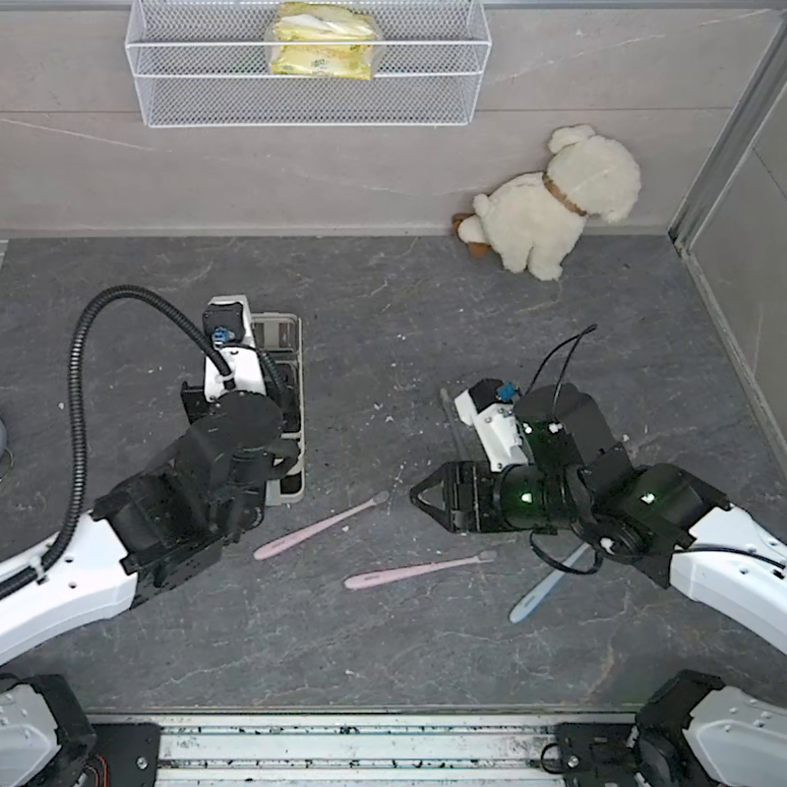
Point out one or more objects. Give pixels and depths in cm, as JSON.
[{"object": "white plush dog toy", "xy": [526, 221], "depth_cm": 111.9}, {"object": "yellow wipes packet", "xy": [311, 40], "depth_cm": 89.0}, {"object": "white wire mesh basket", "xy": [265, 60], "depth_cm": 89.6}]
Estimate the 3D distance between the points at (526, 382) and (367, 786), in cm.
54.9
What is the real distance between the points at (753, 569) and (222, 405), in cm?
38.5
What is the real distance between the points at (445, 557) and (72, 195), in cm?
79.7
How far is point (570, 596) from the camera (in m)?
0.861
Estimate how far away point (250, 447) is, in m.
0.524
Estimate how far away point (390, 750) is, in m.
0.767
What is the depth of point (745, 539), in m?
0.527
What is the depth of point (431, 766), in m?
0.764
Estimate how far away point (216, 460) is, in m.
0.520
